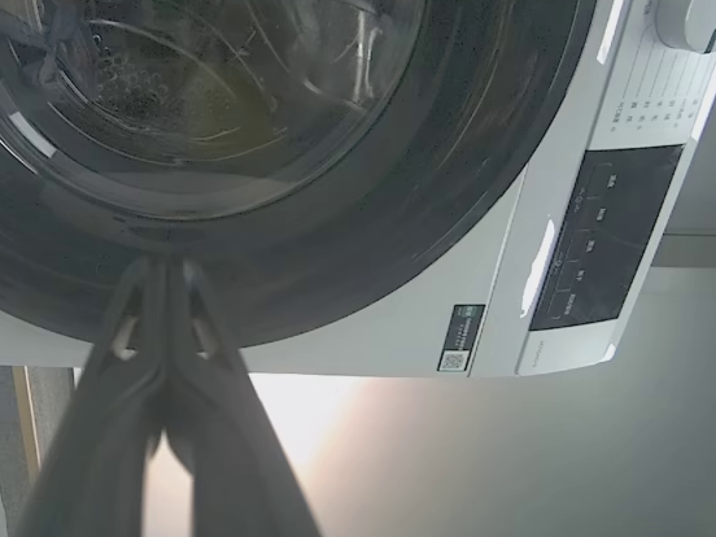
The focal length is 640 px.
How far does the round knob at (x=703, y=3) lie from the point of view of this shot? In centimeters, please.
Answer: I'd estimate 48.3 centimeters.
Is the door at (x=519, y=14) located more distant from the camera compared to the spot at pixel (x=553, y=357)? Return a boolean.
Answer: False
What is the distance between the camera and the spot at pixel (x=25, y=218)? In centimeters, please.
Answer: It's 41.7 centimeters away.
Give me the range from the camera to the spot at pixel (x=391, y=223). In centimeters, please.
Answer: Depth: 46.3 centimeters.
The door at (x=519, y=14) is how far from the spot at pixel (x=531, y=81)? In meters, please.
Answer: Close to 0.040 meters.
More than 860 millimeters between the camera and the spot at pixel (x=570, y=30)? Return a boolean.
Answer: False
